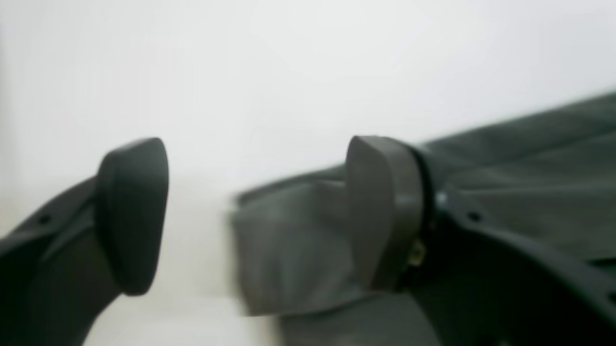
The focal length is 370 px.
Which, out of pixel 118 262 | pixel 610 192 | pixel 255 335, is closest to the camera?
pixel 118 262

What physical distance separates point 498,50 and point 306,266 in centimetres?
15.1

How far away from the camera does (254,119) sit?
23.7 cm

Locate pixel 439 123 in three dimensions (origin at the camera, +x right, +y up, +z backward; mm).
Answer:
(66, 25, -197)

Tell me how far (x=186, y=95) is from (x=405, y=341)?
210 mm

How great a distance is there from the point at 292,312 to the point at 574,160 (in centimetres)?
16.7

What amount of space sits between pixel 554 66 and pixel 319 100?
112 millimetres

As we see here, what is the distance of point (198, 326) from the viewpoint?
25.9 cm

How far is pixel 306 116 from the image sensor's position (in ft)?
0.734

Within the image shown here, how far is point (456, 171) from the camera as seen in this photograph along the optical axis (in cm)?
19.6

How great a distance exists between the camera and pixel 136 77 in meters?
0.276

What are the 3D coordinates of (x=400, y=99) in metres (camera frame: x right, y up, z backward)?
(0.049, 0.039, -0.204)

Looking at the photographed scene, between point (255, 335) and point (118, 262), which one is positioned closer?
point (118, 262)

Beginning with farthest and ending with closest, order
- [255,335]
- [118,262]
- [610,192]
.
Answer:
[255,335] > [610,192] > [118,262]

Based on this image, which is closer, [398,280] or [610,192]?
[398,280]

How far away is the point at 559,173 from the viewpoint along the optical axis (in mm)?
181

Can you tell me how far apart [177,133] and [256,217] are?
0.088 m

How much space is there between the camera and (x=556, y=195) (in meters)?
0.181

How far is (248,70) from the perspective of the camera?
238mm

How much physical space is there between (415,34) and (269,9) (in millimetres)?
91

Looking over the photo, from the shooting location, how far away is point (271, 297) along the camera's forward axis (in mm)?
235

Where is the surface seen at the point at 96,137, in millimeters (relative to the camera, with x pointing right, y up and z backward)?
(-181, 31, -296)
